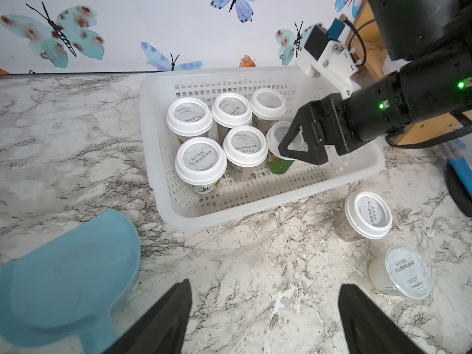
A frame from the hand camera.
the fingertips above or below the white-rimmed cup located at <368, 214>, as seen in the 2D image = below
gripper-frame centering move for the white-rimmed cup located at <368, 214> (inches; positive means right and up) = 6.5, -3.9
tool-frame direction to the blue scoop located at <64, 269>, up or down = down
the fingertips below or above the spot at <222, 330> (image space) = above
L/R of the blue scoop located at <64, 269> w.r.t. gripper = left
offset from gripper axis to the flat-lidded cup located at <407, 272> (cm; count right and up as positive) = 20.9, -15.5
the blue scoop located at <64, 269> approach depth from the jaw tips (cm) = 11.8
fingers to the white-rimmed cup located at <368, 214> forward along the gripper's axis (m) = 0.196
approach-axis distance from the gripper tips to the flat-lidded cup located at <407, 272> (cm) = 13.9
